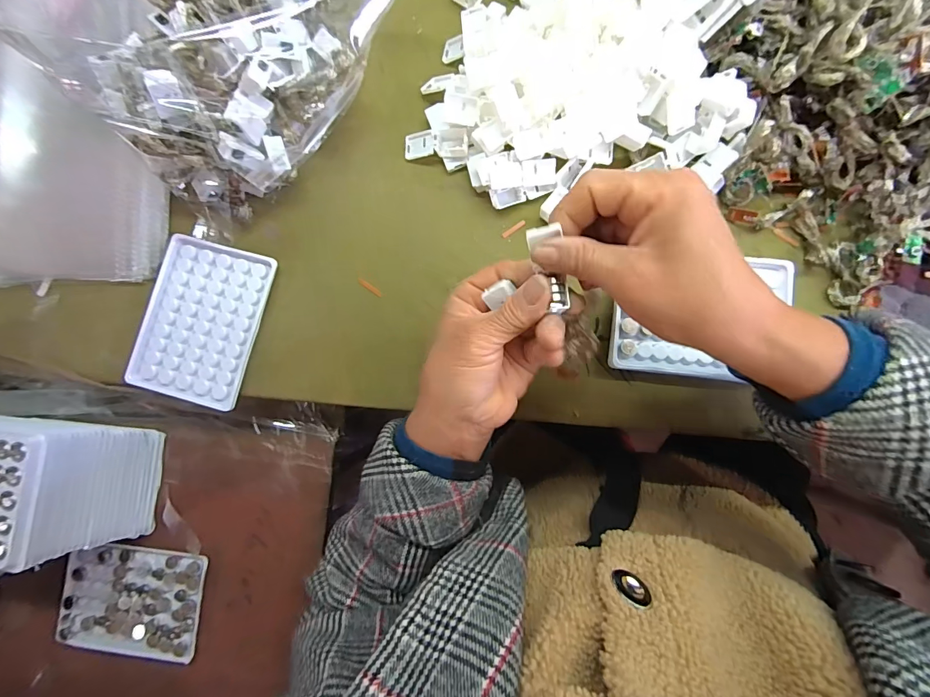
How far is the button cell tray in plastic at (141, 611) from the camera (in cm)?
37.1
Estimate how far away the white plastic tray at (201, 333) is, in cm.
34.2
